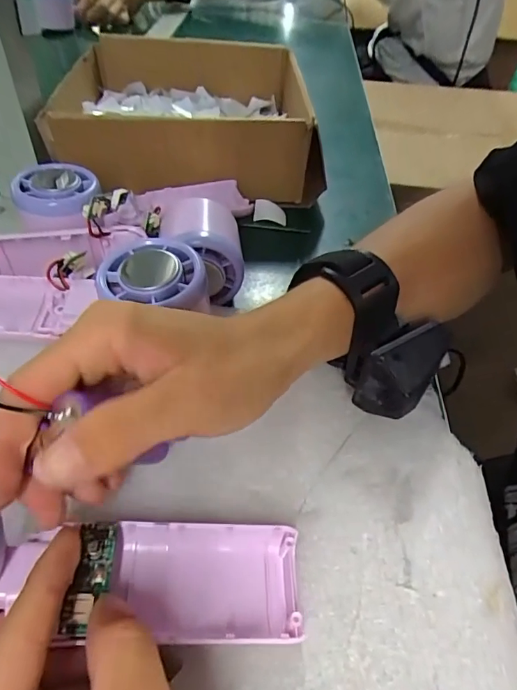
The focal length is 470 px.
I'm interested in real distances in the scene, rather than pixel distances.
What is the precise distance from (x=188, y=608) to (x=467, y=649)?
109 millimetres

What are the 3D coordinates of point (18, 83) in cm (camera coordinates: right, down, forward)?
(-17.3, -18.8, 33.6)

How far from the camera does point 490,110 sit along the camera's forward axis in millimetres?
775

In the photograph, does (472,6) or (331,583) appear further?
(472,6)

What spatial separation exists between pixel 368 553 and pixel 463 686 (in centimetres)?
5.5

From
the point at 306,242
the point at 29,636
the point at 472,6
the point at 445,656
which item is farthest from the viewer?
the point at 472,6

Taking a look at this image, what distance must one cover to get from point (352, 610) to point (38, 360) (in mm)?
156

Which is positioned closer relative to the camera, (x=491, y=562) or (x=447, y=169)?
(x=491, y=562)

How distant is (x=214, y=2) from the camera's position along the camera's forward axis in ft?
2.82

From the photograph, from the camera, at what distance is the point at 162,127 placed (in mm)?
350

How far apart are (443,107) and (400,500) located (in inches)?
29.92

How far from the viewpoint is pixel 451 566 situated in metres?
0.20

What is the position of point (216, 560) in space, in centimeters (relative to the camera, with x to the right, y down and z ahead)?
(-1.7, 8.9, 19.3)

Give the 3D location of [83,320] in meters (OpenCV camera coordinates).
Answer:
(-0.064, -0.009, 0.171)

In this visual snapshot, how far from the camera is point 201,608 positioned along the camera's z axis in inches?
7.16

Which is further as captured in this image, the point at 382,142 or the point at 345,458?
the point at 382,142

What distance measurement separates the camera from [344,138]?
0.50 m

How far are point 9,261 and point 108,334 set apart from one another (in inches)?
7.44

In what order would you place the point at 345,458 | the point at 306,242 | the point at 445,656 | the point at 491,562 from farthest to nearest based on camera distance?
the point at 306,242 > the point at 345,458 > the point at 491,562 > the point at 445,656

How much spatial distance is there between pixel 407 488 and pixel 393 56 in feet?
3.85

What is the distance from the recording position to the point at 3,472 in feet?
0.52

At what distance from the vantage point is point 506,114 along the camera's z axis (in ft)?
2.58

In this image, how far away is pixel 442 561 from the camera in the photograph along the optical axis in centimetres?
20.2
